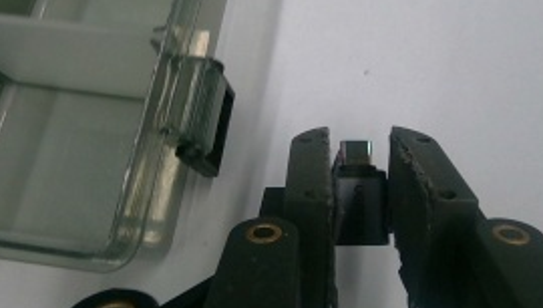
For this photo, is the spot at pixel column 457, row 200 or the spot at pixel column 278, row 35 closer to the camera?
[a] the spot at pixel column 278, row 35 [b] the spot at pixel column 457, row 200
b
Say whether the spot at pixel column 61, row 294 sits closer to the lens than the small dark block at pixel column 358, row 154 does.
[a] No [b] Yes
a
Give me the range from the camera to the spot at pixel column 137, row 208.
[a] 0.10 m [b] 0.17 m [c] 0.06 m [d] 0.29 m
a
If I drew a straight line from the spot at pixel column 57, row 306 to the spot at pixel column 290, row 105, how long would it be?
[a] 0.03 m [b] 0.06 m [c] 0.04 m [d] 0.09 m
d
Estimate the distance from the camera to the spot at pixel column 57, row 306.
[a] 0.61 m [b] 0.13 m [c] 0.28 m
b
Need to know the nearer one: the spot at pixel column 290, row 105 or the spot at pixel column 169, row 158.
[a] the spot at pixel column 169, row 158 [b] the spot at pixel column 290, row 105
a
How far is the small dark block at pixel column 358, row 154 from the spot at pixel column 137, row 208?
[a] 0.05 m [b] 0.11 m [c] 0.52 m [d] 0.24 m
a
